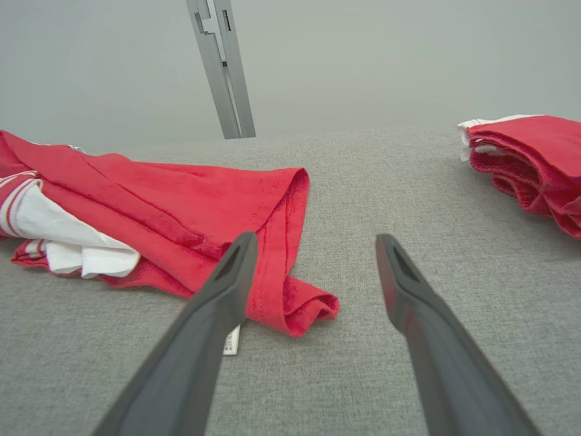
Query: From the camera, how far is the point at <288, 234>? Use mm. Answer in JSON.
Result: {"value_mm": 228}
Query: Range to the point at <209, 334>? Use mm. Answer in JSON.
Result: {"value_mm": 71}
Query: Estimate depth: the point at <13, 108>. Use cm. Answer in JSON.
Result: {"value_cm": 69.4}
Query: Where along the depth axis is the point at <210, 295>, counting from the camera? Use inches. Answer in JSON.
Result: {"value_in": 3.1}
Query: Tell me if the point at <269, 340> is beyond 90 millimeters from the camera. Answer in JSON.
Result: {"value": true}
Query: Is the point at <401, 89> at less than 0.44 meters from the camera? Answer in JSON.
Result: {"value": false}
